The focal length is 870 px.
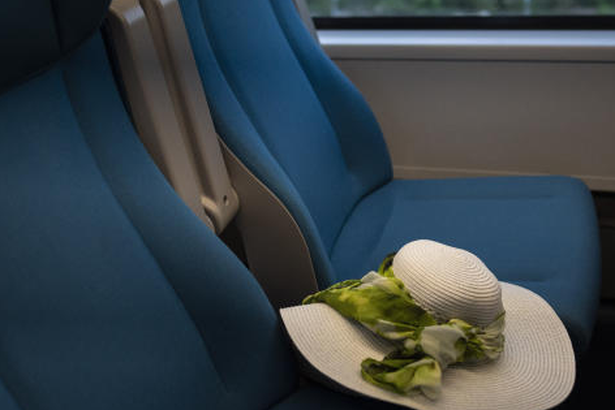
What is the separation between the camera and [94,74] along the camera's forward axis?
1026 millimetres

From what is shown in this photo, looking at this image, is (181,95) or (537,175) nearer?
(181,95)

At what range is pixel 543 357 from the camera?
1.18m

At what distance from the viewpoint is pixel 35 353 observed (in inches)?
33.3

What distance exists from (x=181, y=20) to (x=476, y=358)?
24.5 inches

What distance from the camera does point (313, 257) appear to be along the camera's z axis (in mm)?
1415

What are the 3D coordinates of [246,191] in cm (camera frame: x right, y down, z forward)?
(-10, -2, 141)

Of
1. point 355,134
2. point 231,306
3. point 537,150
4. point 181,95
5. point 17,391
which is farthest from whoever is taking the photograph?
point 537,150

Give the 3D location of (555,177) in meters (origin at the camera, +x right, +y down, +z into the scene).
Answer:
(0.52, -0.06, 1.83)

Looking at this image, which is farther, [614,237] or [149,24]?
[614,237]

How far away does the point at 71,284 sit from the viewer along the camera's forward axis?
898mm

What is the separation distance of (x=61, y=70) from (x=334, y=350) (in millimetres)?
491

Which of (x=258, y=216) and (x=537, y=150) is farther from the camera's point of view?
(x=537, y=150)

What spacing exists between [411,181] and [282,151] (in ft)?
1.46

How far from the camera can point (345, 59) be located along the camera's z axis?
2.21 metres

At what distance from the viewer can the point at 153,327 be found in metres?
0.99

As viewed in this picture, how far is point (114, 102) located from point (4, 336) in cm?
34

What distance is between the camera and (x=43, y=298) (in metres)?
0.86

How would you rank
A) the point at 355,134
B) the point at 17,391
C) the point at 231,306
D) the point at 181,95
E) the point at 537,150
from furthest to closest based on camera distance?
the point at 537,150 > the point at 355,134 > the point at 181,95 > the point at 231,306 > the point at 17,391

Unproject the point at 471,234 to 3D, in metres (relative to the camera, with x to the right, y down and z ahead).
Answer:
(0.30, 0.05, 1.62)

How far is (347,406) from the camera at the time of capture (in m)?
1.16

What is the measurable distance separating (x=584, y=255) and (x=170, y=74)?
2.58 feet

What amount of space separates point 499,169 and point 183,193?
44.9 inches
